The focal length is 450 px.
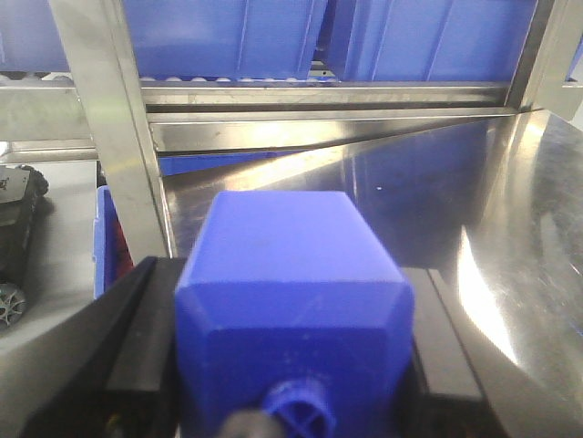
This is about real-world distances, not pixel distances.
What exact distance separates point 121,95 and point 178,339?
1.500 feet

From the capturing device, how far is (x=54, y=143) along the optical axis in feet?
1.815

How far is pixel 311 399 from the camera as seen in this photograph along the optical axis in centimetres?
7.3

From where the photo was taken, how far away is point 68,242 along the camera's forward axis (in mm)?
1430

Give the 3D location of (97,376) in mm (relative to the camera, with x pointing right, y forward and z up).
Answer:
(-29, 74, -29)

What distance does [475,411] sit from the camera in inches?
2.73

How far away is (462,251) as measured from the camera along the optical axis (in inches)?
18.32

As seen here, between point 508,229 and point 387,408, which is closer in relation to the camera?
point 387,408

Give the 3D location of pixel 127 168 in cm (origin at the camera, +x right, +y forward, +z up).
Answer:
(-17.8, 53.9, 3.7)

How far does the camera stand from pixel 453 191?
1.795 ft

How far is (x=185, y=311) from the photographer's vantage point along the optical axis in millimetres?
74

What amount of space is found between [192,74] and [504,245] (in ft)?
1.449

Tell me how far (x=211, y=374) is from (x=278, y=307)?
0.016 meters

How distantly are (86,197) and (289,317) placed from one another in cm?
167.4

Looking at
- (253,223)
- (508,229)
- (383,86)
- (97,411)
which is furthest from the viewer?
(383,86)

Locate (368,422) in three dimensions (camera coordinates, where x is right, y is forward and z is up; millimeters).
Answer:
(16, 81, -39)

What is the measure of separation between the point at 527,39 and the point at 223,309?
74.0 cm

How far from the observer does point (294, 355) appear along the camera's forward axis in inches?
2.97

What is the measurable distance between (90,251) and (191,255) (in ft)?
4.720

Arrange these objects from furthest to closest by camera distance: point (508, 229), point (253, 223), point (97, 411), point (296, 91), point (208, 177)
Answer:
point (296, 91)
point (208, 177)
point (508, 229)
point (253, 223)
point (97, 411)

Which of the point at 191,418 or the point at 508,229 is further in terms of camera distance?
the point at 508,229

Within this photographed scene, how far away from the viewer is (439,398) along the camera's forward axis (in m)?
0.073

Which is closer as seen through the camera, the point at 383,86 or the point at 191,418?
the point at 191,418
